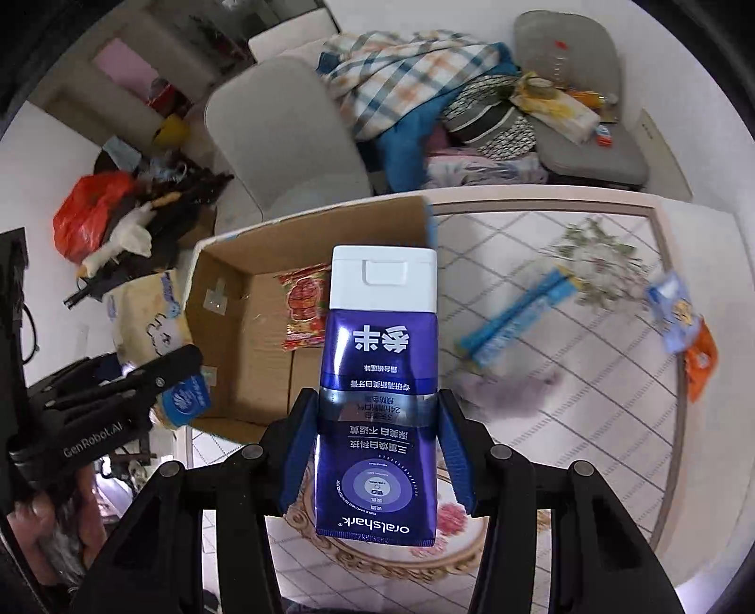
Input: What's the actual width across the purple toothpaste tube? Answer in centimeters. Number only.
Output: 4.6
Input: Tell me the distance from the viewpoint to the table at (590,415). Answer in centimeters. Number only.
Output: 25.7
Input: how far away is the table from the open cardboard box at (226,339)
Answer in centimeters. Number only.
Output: 51.0
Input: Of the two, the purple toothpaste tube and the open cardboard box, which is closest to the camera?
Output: purple toothpaste tube
